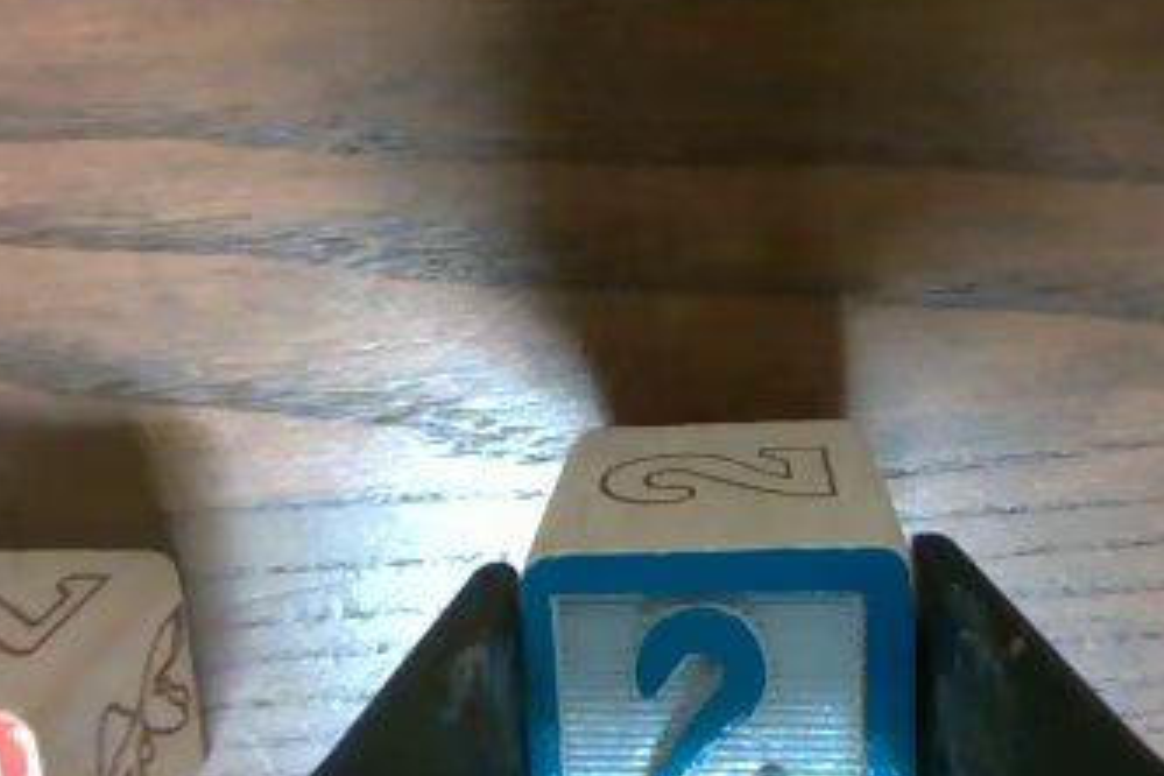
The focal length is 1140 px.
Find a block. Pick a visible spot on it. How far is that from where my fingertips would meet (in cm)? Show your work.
Where the fingertips would meet: pixel (685, 652), depth ≈ 9.5 cm
Block: pixel (718, 602), depth ≈ 8.3 cm
Forward = object depth - fingertip depth = 8.3 - 9.5 = -1.2 cm
Right of the fingertips ≈ 0.2 cm
Down from the fingertips ≈ -0.8 cm
Distance = √(forward² + right² + down²) = √((-1.2)² + 0.2² + (-0.8)²) = 1.5 cm
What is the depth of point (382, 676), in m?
0.13
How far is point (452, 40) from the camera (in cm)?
11.8
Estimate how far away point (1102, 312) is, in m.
0.12
